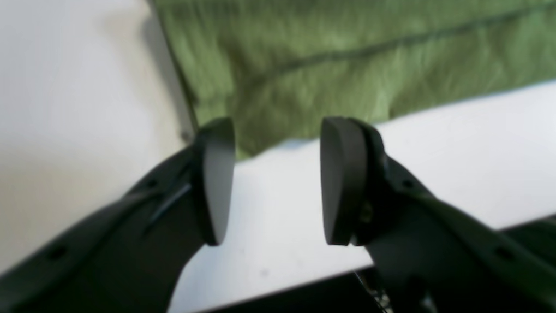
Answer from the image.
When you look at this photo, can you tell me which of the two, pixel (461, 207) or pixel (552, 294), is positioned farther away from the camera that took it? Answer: pixel (461, 207)
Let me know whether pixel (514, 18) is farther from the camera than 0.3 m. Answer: no
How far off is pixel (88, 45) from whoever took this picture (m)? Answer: approx. 0.158 m
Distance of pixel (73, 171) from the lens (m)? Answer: approx. 0.159 m
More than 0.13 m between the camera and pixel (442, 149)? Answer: yes
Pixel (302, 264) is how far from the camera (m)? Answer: approx. 0.166 m
